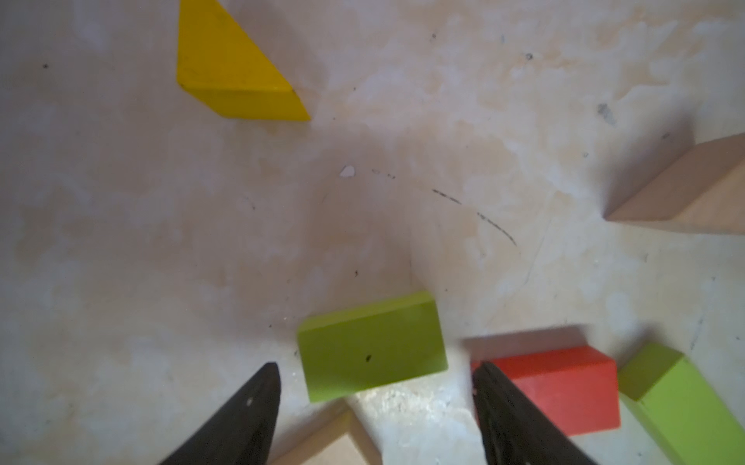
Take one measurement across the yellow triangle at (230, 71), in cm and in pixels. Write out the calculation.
Physical size ≈ 3.0 cm
Opposite edges: (198, 99), (258, 48)
Apparent size = √((258 - 198)² + (99 - 48)²) = 79 px
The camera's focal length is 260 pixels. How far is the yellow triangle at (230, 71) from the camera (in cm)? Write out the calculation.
Depth = focal length · physical size / apparent size = 260 · 3.0 / 79 = 9.9 cm
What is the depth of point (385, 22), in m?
0.122
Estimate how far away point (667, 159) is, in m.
0.127
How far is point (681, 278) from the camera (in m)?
0.128
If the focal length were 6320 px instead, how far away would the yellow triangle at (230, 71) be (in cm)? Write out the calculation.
Depth = focal length · physical size / apparent size = 6320 · 3.0 / 79 = 240.0 cm
